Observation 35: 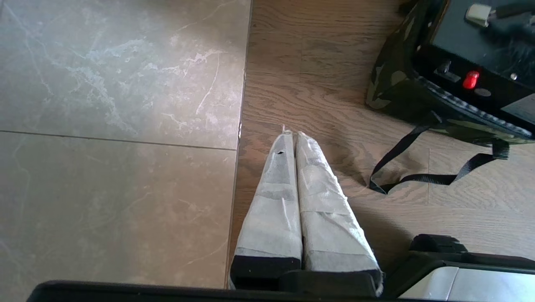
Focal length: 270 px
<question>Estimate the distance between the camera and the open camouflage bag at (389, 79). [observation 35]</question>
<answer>approx. 21.0 in</answer>
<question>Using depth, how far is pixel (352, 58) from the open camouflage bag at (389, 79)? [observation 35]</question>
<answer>approx. 5.2 in</answer>
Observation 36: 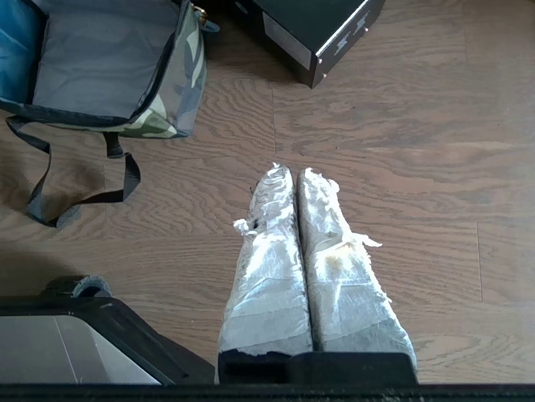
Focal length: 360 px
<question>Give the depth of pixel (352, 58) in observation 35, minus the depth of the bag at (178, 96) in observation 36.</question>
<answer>4.3 in</answer>
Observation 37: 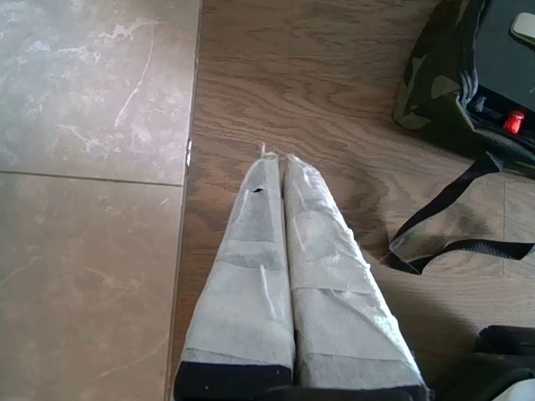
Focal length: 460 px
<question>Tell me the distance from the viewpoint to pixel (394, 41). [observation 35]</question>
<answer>approx. 22.1 in</answer>
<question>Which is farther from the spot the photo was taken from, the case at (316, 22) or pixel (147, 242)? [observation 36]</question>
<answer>pixel (147, 242)</answer>
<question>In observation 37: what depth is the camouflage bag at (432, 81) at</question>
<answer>approx. 21.0 in</answer>
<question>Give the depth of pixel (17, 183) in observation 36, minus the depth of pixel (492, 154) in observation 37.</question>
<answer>4.3 in</answer>
